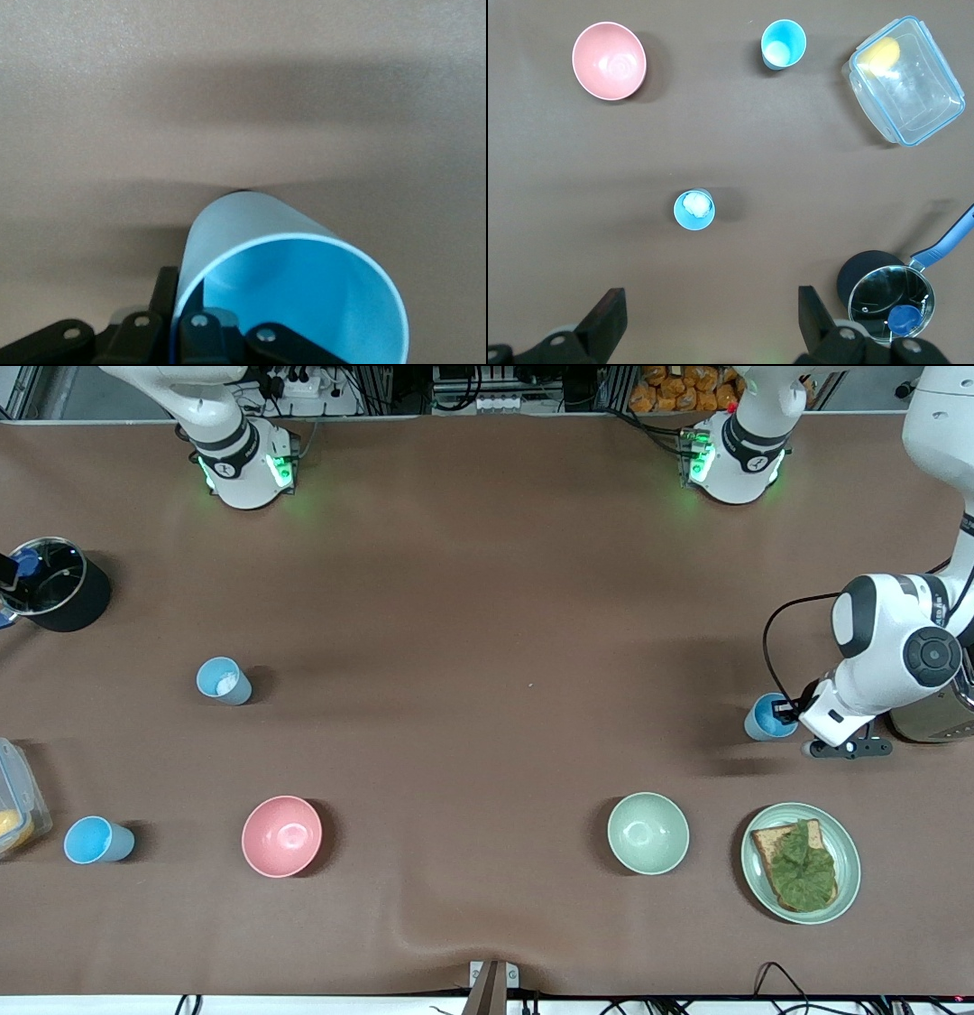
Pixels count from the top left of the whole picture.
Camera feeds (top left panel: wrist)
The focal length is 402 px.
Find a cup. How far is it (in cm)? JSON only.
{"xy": [296, 286], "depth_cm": 18.8}
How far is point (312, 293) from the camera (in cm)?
17.6
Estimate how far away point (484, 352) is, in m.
0.220
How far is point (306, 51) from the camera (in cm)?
18.4
